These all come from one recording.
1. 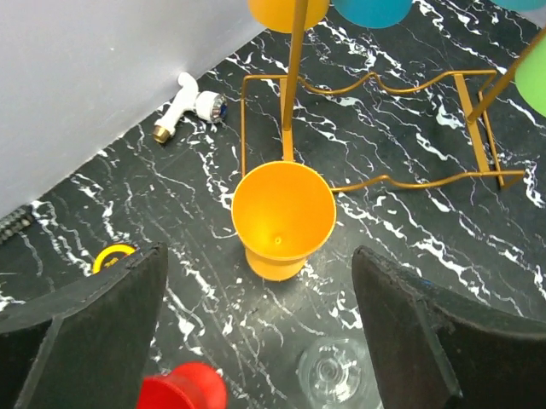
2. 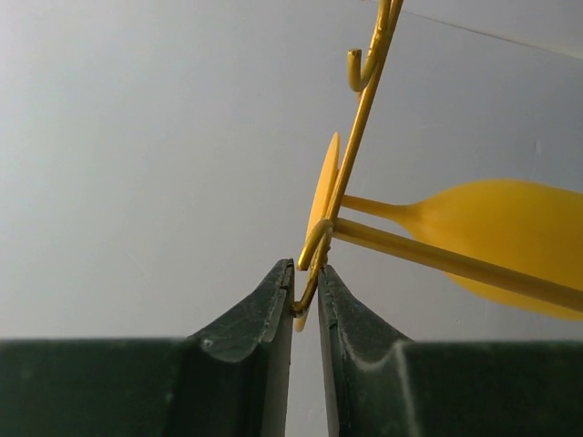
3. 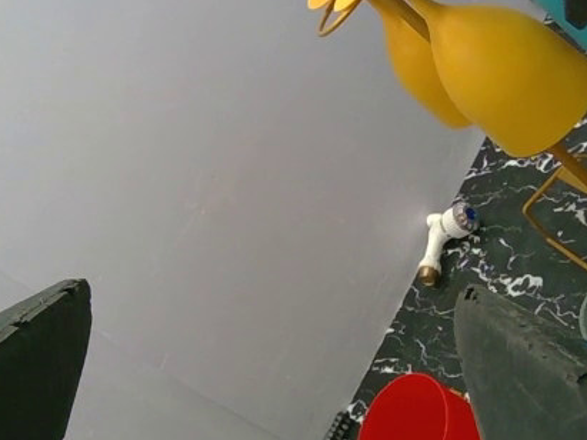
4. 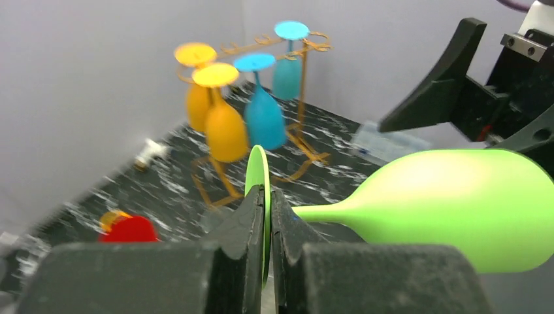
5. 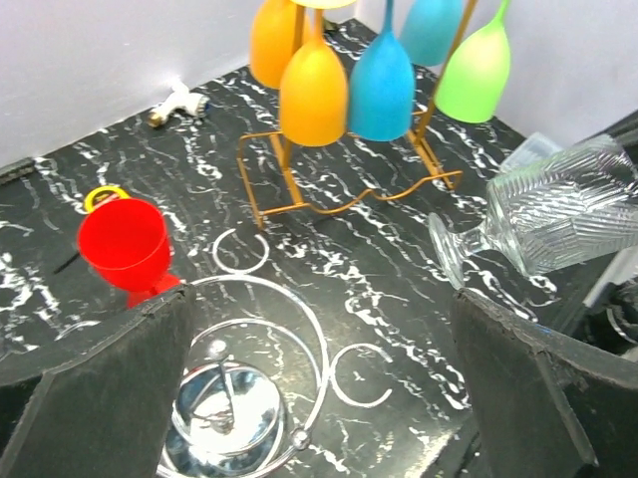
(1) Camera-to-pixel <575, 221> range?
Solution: About 24.2 cm
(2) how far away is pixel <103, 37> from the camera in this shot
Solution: About 62.2 cm
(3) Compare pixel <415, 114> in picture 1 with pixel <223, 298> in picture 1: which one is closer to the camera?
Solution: Pixel <223, 298> in picture 1
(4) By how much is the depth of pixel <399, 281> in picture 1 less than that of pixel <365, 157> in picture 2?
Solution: 32.0 cm
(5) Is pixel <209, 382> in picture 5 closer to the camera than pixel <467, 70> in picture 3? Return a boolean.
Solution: False
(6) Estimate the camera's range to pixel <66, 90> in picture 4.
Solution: About 58.6 cm
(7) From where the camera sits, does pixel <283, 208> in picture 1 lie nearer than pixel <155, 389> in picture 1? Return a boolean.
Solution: False
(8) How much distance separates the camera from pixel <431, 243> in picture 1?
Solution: About 46.0 cm
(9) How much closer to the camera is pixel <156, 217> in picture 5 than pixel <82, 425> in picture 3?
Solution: 17.4 cm
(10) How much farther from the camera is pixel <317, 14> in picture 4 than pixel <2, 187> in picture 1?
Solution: 38.6 cm
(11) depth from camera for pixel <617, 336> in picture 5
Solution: About 56.1 cm
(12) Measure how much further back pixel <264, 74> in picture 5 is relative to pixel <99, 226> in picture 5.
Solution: About 9.7 cm
